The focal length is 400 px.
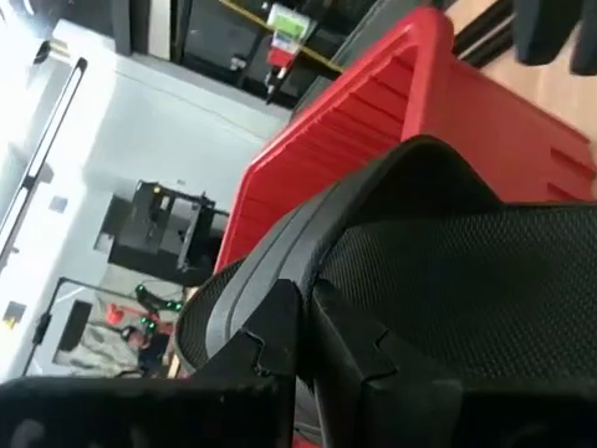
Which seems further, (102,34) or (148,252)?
(102,34)

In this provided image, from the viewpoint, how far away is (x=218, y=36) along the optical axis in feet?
15.078

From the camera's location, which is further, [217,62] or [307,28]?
[217,62]

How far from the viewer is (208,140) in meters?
4.670

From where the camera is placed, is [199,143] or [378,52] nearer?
[378,52]

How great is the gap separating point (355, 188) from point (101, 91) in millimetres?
4779

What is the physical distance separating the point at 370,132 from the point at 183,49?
496.1 cm

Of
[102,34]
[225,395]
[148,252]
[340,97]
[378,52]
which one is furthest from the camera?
[102,34]

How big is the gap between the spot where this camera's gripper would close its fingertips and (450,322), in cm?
6.2

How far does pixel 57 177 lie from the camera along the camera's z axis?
379.7cm

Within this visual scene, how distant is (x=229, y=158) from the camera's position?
4741 millimetres

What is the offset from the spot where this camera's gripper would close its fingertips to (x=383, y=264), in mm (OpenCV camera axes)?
(31, -5, 47)

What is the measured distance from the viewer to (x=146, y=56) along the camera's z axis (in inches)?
176.19

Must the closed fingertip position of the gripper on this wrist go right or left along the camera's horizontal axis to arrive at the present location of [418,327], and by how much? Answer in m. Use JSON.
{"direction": "right", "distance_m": 0.040}

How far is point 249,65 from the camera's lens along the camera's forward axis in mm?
5016

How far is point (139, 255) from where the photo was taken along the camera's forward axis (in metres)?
3.373

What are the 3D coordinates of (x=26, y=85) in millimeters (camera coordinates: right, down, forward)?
(-2690, -1375, 3753)

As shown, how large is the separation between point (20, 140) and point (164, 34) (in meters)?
1.859

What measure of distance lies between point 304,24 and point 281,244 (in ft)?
7.655

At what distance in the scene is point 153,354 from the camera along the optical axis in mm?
3377

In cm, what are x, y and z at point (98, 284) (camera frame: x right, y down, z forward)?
(-188.5, 57.0, 363.9)

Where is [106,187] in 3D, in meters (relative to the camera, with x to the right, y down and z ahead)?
(-1.979, -0.377, 3.986)

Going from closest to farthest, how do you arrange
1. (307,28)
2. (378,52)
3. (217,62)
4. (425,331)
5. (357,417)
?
(357,417), (425,331), (378,52), (307,28), (217,62)

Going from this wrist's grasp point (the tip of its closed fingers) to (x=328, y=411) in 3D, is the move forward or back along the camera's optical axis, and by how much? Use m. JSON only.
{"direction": "back", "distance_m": 0.031}

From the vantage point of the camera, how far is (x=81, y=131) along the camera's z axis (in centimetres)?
398.4

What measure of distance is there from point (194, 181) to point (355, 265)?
4497 millimetres

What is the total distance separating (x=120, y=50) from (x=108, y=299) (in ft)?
8.940
